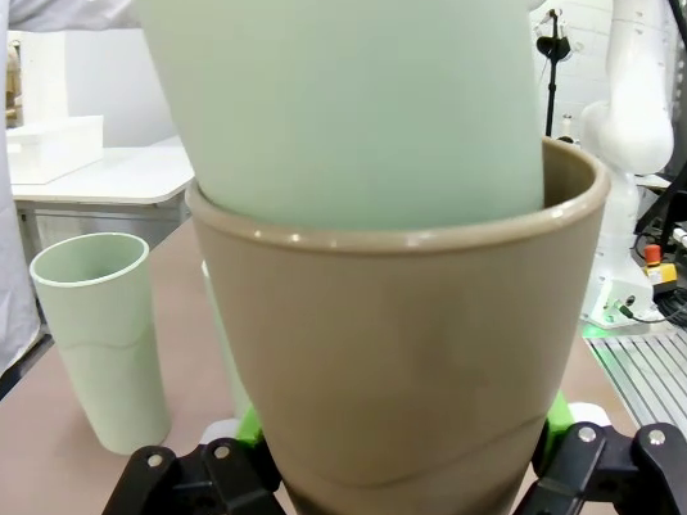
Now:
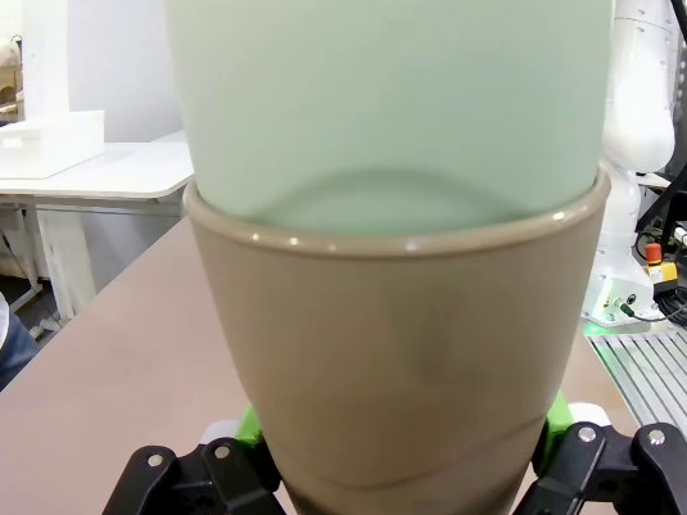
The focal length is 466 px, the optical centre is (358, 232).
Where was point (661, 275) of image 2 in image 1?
[660, 276]
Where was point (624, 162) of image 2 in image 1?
[622, 164]
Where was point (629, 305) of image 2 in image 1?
[628, 306]
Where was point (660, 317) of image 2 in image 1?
[659, 319]
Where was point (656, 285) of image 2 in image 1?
[655, 286]
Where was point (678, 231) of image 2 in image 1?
[677, 232]
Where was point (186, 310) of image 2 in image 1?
[186, 315]
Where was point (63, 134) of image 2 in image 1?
[62, 139]
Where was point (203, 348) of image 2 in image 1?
[202, 354]
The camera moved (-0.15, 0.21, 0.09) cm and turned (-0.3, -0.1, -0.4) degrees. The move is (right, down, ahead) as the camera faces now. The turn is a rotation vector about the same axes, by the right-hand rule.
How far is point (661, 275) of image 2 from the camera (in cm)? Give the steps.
In image 1: (660, 276)
Lens distortion: too large to triangulate
Depth by eye: about 85.1 cm
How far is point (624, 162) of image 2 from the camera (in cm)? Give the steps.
In image 1: (622, 164)
Lens distortion: too large to triangulate
Depth by eye: about 67.4 cm
